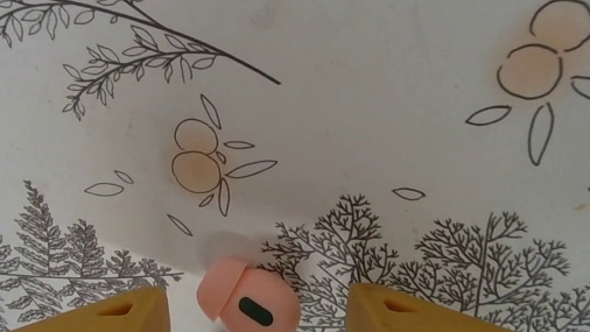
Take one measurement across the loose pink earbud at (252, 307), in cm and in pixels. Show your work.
Physical span: about 1.8 cm
Edge pixels: (209, 317), (297, 298)
Span in the image = sqrt((297 - 209)^2 + (317 - 298)^2) = 90 px
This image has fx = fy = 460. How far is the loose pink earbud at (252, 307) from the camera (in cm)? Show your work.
Distance from the camera = focal length * physical span / span in the image = 460 * 1.8 / 90 = 9.2 cm
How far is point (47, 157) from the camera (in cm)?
9.8
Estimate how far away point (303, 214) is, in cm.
9.2
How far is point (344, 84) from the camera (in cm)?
7.9
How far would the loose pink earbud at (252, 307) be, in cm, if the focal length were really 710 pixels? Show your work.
Distance from the camera = focal length * physical span / span in the image = 710 * 1.8 / 90 = 14.2 cm
